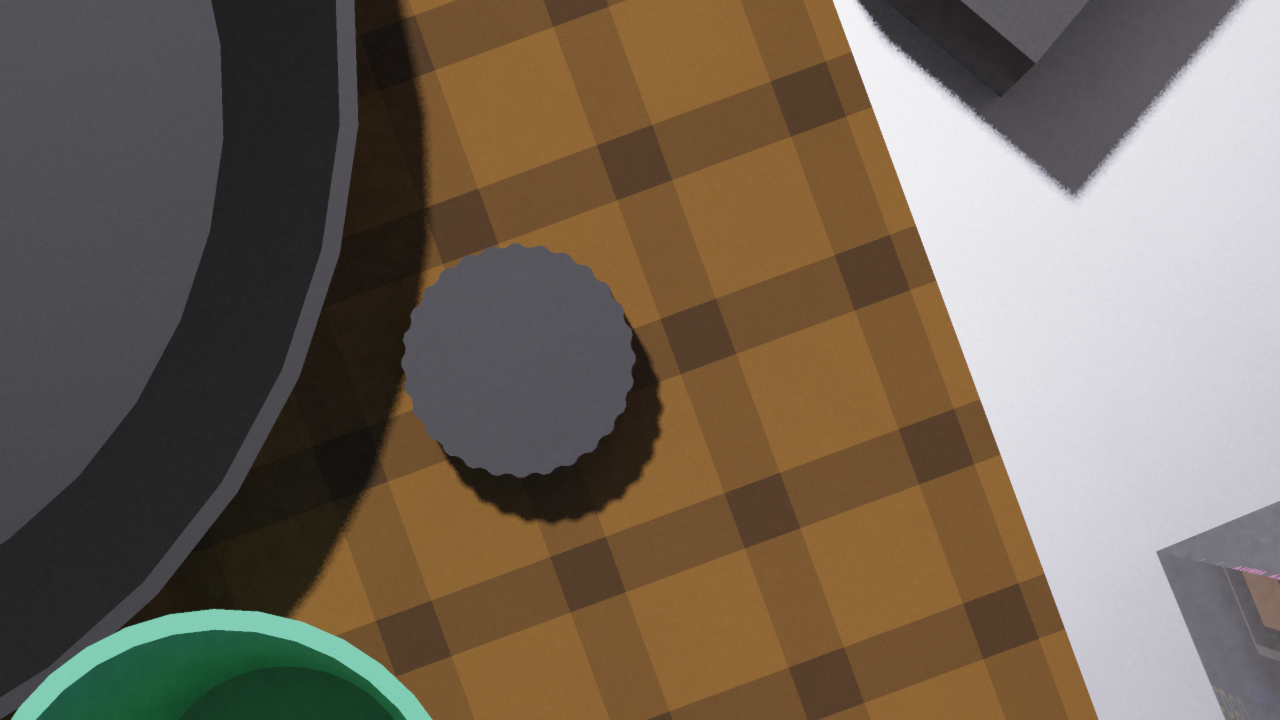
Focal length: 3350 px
The cap at column 518, row 360 is how far from the camera?
Approximately 56.1 cm
What's the distance to the spot at column 514, row 430 from the camera position?
Approximately 56.1 cm
The spot at column 527, row 236 and the cap at column 518, row 360: distance?
Approximately 3.2 cm
Find the depth of the spot at column 15, row 63.
Approximately 58.1 cm
How far does the spot at column 353, row 384 lie from the point of view of this shot?
Approximately 58.4 cm
What's the depth of the spot at column 527, row 236 in this frame?
Approximately 58.4 cm
need distance the spot at column 908, row 74 to the spot at column 15, row 63
Approximately 15.5 cm
Is the spot at column 933, row 480 nearer than 100 cm to the camera or not?
Yes
